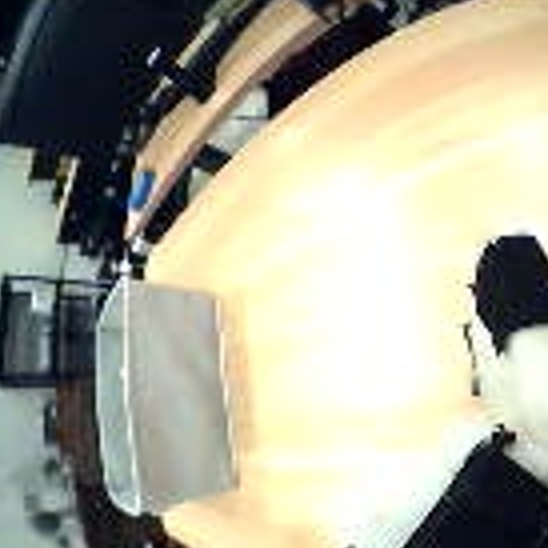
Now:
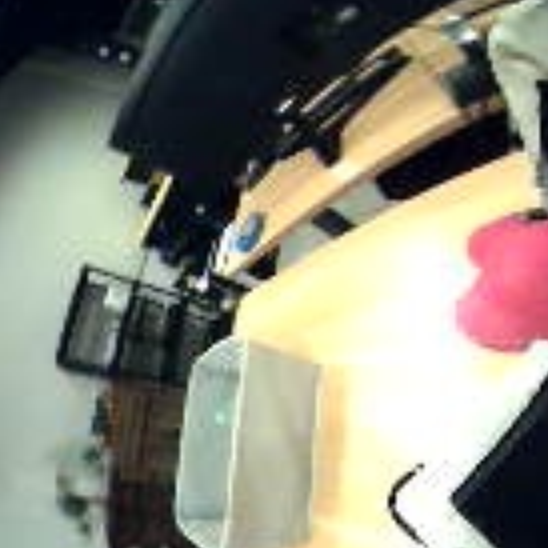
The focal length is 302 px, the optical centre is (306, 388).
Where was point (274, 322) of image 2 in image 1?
[175, 271]
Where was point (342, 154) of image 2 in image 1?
[216, 86]
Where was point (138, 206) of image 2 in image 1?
[49, 203]
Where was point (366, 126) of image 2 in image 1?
[238, 54]
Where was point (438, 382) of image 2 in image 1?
[326, 273]
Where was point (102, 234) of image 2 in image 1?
[19, 240]
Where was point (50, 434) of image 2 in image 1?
[7, 455]
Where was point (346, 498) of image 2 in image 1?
[263, 427]
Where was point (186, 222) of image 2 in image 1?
[96, 207]
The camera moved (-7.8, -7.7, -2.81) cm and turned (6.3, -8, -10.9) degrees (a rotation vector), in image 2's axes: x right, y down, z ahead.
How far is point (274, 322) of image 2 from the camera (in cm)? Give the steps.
In image 1: (175, 271)
Lens distortion: too large to triangulate
Depth by eye ≈ 71.5 cm
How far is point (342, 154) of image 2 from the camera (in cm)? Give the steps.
In image 1: (216, 86)
Lens distortion: too large to triangulate
Depth by eye ≈ 53.2 cm
